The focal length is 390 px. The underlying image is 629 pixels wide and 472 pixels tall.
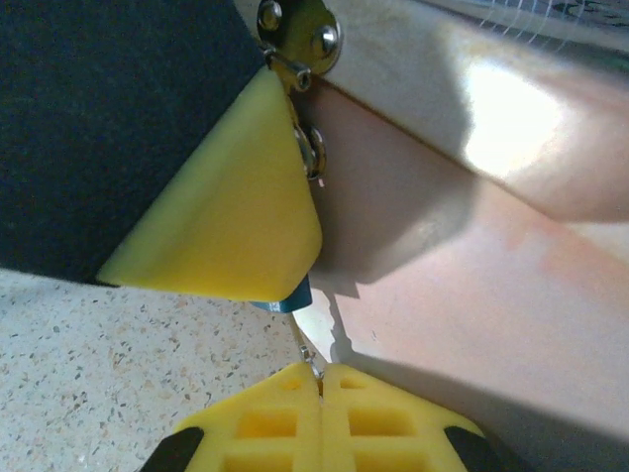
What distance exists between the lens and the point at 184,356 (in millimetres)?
168

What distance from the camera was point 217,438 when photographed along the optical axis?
60mm

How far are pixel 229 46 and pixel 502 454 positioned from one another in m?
0.07

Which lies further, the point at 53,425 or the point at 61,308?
the point at 61,308

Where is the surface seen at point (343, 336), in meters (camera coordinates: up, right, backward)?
(-0.023, 0.007, -0.088)

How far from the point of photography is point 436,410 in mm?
68

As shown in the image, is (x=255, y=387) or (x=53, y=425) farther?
(x=53, y=425)

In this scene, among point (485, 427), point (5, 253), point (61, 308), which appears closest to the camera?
point (5, 253)

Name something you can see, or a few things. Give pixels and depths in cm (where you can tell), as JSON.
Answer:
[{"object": "small metal ring", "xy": [312, 149]}, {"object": "riveted metal latch", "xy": [300, 34], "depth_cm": 6.5}, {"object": "pink box", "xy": [464, 296], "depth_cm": 5.7}, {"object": "key", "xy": [312, 365]}, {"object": "padlock", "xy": [299, 299], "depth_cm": 7.8}]

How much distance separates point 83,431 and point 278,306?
0.421 ft

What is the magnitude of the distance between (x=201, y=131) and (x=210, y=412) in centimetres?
4.9

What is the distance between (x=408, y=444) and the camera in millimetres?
58

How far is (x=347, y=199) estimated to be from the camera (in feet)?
0.23

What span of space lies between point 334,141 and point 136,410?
0.14 metres

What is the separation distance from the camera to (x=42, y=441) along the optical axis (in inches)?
5.93

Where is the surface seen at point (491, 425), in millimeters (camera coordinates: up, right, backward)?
(-31, 29, -61)

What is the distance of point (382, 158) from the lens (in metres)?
0.06

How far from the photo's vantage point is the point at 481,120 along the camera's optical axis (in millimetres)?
47
